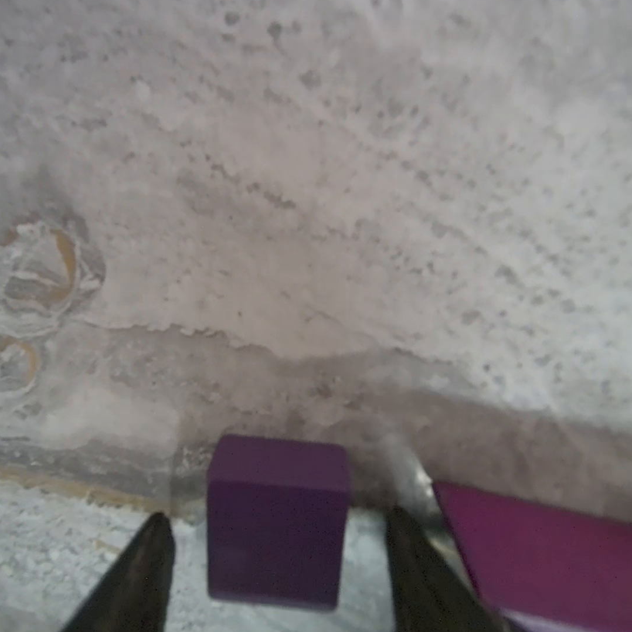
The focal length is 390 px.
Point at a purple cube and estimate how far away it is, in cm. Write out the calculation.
Pixel: (278, 559)
Edges: (206, 515), (345, 529)
Apparent size = √((345 − 206)² + (529 − 515)²) = 140 px
Physical size ≈ 2.8 cm
Depth = focal length × physical size ÷ apparent size = 390 × 2.8 ÷ 140 = 7.8 cm
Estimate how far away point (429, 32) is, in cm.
6.8
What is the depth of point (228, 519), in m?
0.080
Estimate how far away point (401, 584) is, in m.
0.081
